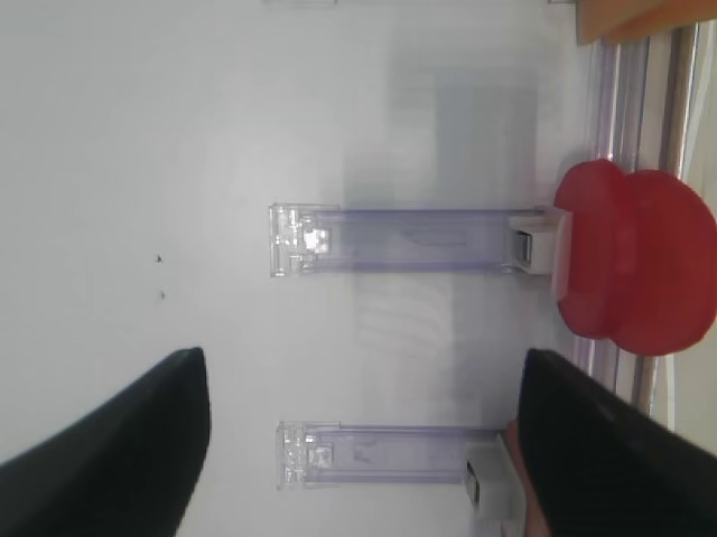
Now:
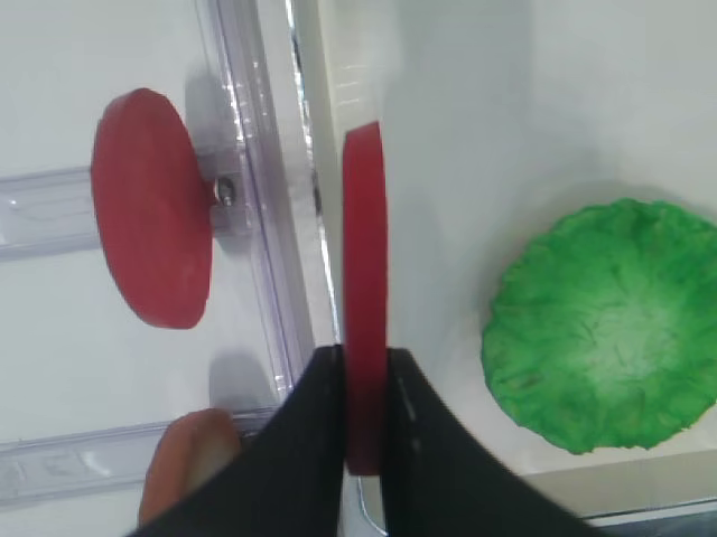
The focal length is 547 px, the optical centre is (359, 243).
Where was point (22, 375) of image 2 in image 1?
[362, 367]
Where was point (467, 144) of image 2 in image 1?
out of view
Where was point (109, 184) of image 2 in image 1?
[619, 220]
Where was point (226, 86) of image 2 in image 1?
hidden
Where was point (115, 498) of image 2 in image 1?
[401, 489]
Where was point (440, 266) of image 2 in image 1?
out of view
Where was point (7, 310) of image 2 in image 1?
[369, 311]
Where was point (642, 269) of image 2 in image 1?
out of view
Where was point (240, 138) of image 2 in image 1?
hidden
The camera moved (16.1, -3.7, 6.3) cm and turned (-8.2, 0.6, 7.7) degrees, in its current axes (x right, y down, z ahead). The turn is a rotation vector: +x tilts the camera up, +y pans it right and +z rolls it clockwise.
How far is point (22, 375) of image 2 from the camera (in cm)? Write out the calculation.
Same point in image 1: (362, 367)
Lens distortion: small
Corrected for the turn = (362, 367) rotated by (8.2, -0.6, -7.7) degrees = (367, 286)
Disparity in x = 367 - 22 = 345 px
Pixels from centre = 367 - 359 = 8 px
Depth = (focal length · move right - pixels from centre · move ahead) / disparity = (547 · 16.1 - 8 · 6.3) / 345 = (8806.7 - 50.4) / 345 = 8756.3 / 345 = 25.4 cm
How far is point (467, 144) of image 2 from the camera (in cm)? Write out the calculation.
Same point in image 1: out of view, so can't triangulate
Depth by eye ≈ 22.6 cm
